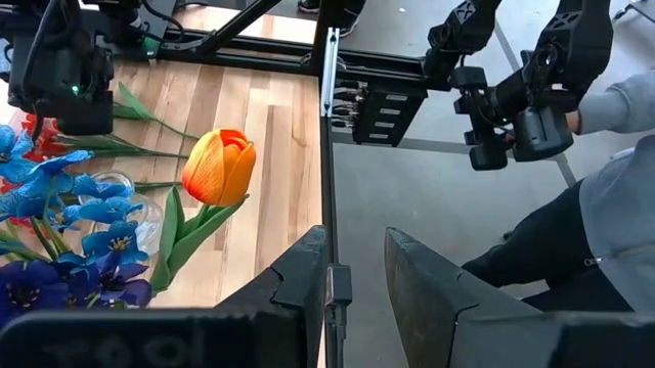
Calculate the gripper-frame translation, excluding approach, that aligns the gripper with the green stem at column 48, row 248. -> Left: 179 millimetres; down: 47 millimetres.
gripper to the orange tulip move?? left right up down fwd back -> Left: 66 millimetres; up: 6 millimetres; forward: 59 millimetres.
Tell me the along-axis distance from the gripper's tips to the broad green leaf at column 174, row 214. -> About 79 millimetres.
how much to nudge the hand left or right for the broad green leaf at column 174, row 214 -> Left: 101 millimetres.
